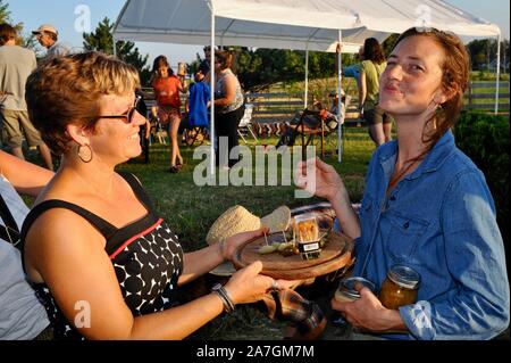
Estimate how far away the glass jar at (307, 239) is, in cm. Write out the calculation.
Edges: (304, 214), (310, 258)
Actual size ≈ 17.3 cm
Size in pixels = sqrt((310 - 304)^2 + (258 - 214)^2) = 44 px
Focal length ≈ 520 px
Distance from the camera = focal length * actual size / size in pixels = 520 * 17.3 / 44 = 204.5 cm
